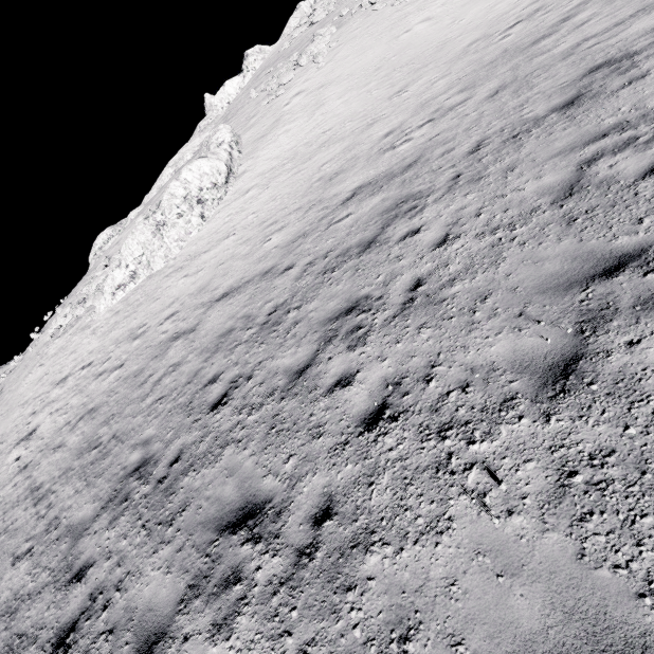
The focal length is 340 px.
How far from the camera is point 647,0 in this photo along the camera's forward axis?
1021cm

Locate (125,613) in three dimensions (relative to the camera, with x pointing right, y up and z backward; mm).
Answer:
(-2817, -4000, -4764)

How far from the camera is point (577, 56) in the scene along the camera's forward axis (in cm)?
997

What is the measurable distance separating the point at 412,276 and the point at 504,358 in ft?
9.35

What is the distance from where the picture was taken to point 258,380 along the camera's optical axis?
7.07 m

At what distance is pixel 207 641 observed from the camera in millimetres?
3723

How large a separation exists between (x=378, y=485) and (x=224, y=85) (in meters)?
45.1

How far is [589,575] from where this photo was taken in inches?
95.6

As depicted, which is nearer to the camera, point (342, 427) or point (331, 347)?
point (342, 427)

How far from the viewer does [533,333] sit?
4128mm

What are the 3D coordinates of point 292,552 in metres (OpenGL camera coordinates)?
(-0.39, -2.59, -3.90)

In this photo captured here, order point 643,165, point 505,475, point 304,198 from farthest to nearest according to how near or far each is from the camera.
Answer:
point 304,198 → point 643,165 → point 505,475

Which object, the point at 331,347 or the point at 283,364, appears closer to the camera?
the point at 331,347

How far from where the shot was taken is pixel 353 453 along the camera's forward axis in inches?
173

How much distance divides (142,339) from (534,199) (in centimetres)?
1442

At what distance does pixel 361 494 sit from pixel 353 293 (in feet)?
14.1

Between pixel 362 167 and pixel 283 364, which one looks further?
pixel 362 167

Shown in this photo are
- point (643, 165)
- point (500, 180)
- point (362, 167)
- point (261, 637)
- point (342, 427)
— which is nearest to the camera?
point (261, 637)

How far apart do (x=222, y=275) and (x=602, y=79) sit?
1287 centimetres

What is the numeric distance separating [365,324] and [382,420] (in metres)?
2.22

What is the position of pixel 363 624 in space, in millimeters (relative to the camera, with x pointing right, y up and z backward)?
(324, -2639, -3000)

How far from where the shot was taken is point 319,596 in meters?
3.39

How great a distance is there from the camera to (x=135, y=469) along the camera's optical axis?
7.51 meters
